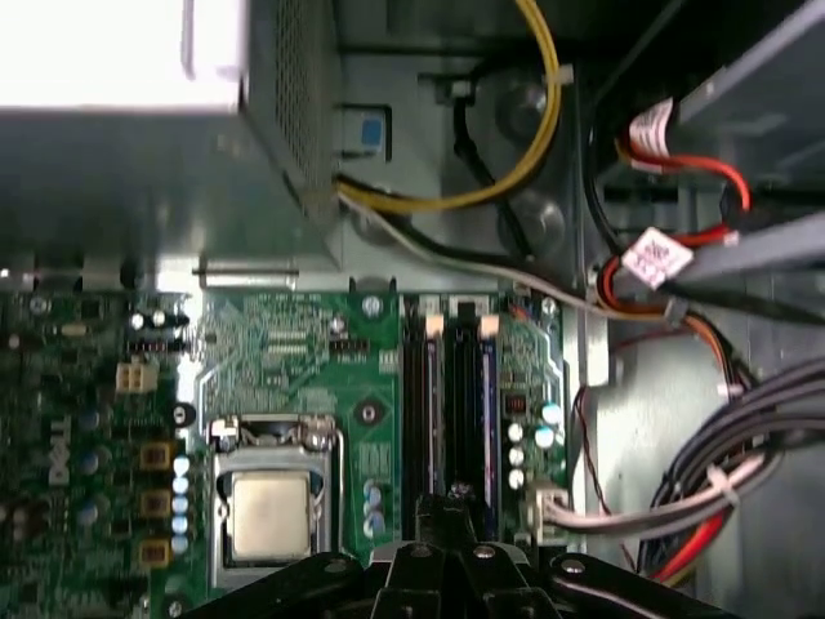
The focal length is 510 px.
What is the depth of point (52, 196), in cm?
10.7
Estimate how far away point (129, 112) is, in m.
0.069
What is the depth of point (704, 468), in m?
0.161
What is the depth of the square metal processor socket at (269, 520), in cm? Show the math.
Physical size: about 3.4 cm
Edge pixels: (269, 472), (269, 560)
Apparent size = 560 - 472 = 88 px
Distance from the camera = focal length * physical size / apparent size = 510 * 3.4 / 88 = 19.7 cm
